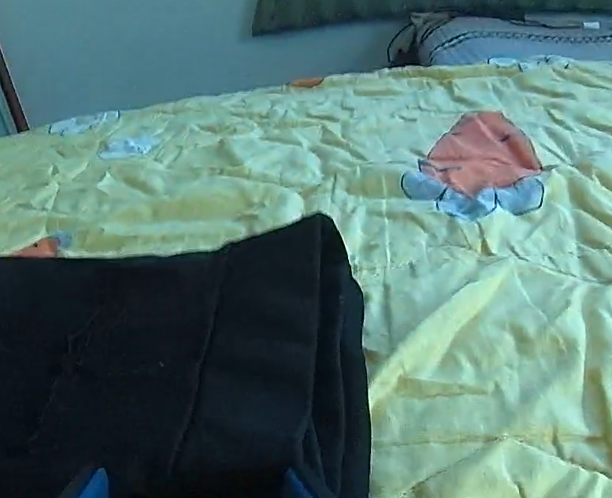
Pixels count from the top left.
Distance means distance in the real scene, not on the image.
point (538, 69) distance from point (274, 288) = 569 mm
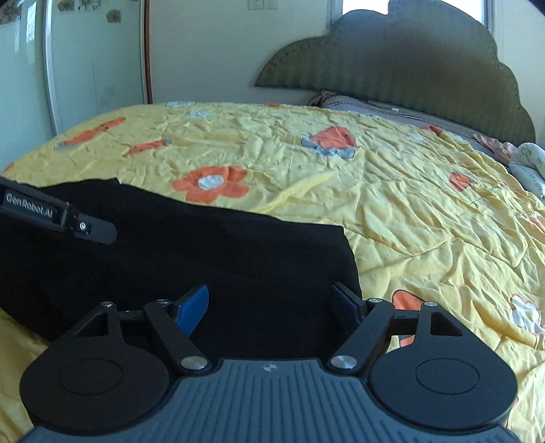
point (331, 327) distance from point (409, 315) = 57 mm
